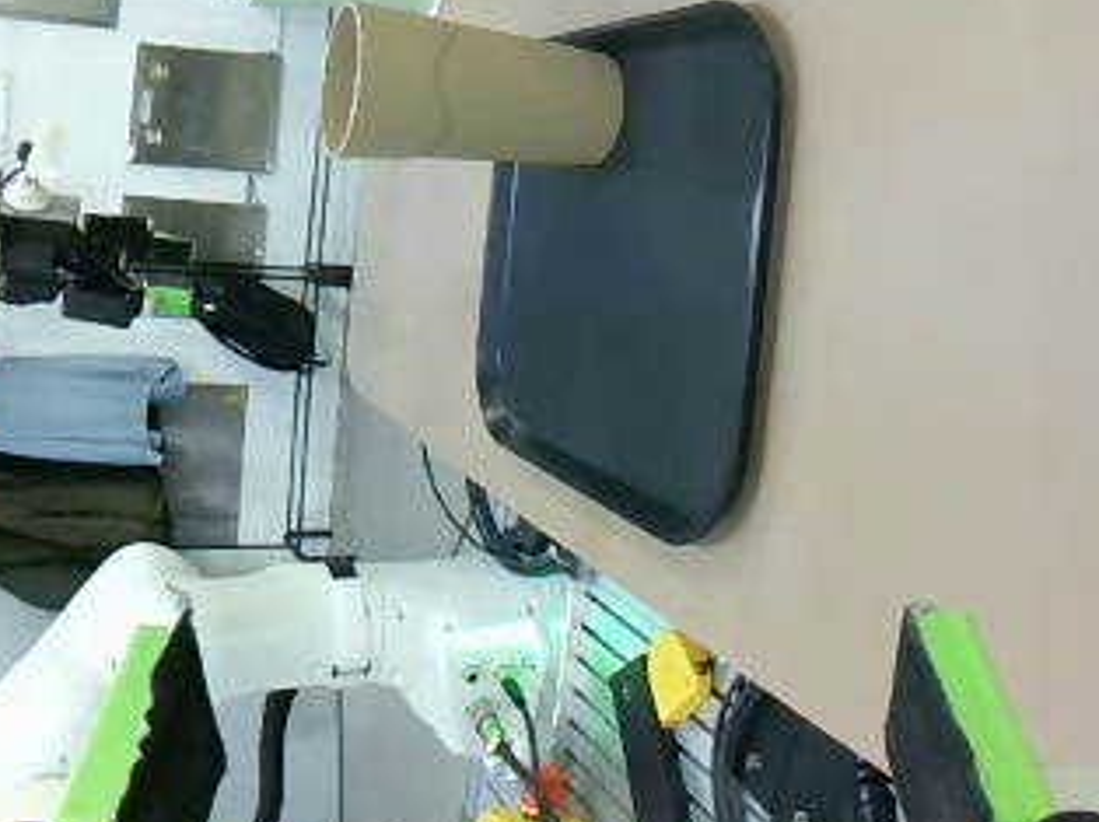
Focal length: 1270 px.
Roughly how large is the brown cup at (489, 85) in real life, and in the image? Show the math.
True size ≈ 16.9 cm
Edge pixels: (323, 79), (621, 90)
Size in pixels = √((621 - 323)² + (90 - 79)²) = 298 px
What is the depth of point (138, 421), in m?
4.203
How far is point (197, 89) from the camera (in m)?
4.321
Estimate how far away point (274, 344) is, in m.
4.317
